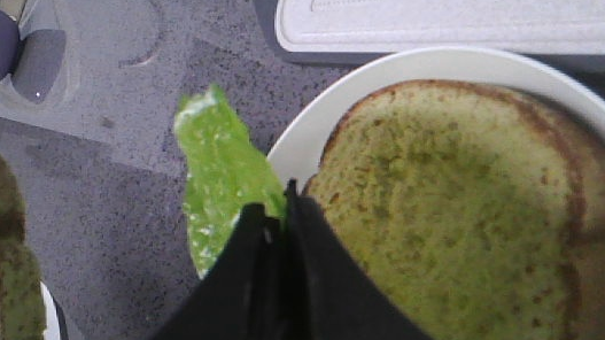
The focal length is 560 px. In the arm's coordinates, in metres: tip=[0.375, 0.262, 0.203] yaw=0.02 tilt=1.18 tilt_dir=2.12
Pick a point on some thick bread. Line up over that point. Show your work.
Thick bread: at (479, 206)
Spot straight below the gripper: (465, 288)
Offset right in the image ≈ 0.009 m
Offset up in the image ≈ 0.019 m
Image right, in the arm's axes = (cos(yaw), sin(yaw)) = (cos(0.02), sin(0.02)) = (1.000, 0.020)
Image up, in the arm's axes = (-sin(yaw), cos(yaw)) = (-0.020, 1.000)
Move = offset right * image right + offset up * image up = 0.009 * (1.000, 0.020) + 0.019 * (-0.020, 1.000) = (0.009, 0.019) m
Target = tip + move = (0.375, 0.262) + (0.009, 0.019) = (0.384, 0.281) m
Length of the move = sqrt(0.009^2 + 0.019^2) = 0.021 m
Lined up before the move (within 0.02 m)? 0.021 >= 0.02, so no
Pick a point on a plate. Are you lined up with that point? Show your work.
Plate: at (295, 152)
Spot straight below the gripper: (465, 288)
Offset right in the image ≈ -0.078 m
Offset up in the image ≈ 0.072 m
Image right, in the arm's axes = (cos(yaw), sin(yaw)) = (cos(0.02), sin(0.02)) = (1.000, 0.020)
Image up, in the arm's axes = (-sin(yaw), cos(yaw)) = (-0.020, 1.000)
Move = offset right * image right + offset up * image up = -0.078 * (1.000, 0.020) + 0.072 * (-0.020, 1.000) = (-0.079, 0.070) m
Target = tip + move = (0.375, 0.262) + (-0.079, 0.070) = (0.296, 0.332) m
Length of the move = sqrt((-0.079)^2 + 0.070^2) = 0.106 m
Lined up (within 0.02 m)? 0.106 >= 0.02, so no
